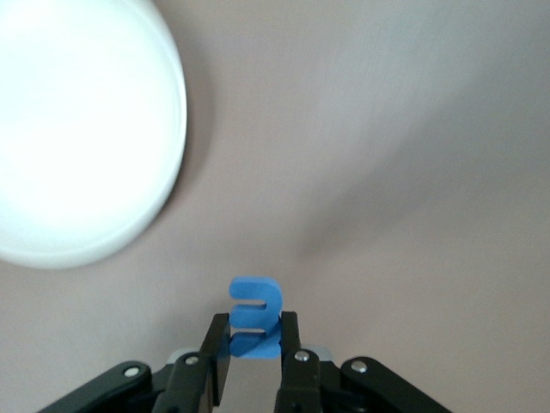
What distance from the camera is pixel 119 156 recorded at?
0.232 meters

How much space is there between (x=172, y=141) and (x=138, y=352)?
0.530 ft

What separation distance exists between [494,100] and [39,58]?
31.3 centimetres

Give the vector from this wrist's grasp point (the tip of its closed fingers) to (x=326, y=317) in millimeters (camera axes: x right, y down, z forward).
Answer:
(47, 20, 79)

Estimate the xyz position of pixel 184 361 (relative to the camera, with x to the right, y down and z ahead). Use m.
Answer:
(-0.032, 0.053, 0.115)

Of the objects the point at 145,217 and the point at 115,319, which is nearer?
the point at 145,217

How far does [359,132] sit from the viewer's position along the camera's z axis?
230 millimetres

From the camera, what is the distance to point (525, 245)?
0.757 feet

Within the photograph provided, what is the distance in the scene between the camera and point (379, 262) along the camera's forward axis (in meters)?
0.237

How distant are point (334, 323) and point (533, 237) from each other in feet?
0.497

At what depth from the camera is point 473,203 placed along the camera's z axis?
0.230 meters

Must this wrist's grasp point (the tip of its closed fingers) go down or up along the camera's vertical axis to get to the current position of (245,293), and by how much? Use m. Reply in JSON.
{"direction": "up", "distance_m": 0.022}

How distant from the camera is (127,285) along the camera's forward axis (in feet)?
0.813

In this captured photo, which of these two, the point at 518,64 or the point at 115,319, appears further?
the point at 115,319

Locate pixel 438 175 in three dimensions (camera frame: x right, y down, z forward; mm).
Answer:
(112, -23, 230)

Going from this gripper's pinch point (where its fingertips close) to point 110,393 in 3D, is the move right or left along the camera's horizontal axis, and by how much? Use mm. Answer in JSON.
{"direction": "left", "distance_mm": 38}

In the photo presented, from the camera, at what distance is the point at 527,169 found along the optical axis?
0.742ft

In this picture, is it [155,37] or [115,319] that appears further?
[115,319]

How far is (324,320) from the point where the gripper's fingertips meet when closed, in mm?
94

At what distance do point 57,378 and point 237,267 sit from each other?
0.170 metres

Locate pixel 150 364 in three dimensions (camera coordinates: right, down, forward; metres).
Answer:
(-0.096, 0.120, 0.253)

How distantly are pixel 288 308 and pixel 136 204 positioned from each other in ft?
0.430

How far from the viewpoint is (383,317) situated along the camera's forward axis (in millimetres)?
241

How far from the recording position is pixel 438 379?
0.796 ft

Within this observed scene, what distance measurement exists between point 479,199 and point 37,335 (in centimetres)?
34.5
